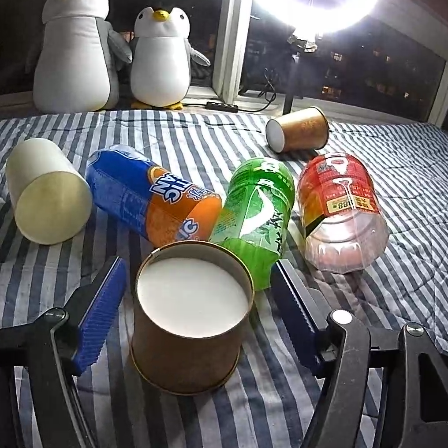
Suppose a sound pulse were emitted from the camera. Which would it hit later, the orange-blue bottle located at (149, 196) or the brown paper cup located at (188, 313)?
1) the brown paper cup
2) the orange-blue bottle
2
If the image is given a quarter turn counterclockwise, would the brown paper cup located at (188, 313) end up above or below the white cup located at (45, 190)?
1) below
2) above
2
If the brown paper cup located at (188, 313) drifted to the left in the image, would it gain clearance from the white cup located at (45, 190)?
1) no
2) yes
1
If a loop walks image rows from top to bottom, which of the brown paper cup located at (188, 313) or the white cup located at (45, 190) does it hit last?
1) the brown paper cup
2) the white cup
1
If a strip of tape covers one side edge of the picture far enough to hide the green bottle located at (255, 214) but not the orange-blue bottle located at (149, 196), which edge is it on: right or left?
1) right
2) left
1
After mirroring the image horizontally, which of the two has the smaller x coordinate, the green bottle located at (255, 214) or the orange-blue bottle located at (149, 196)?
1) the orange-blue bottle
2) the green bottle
2
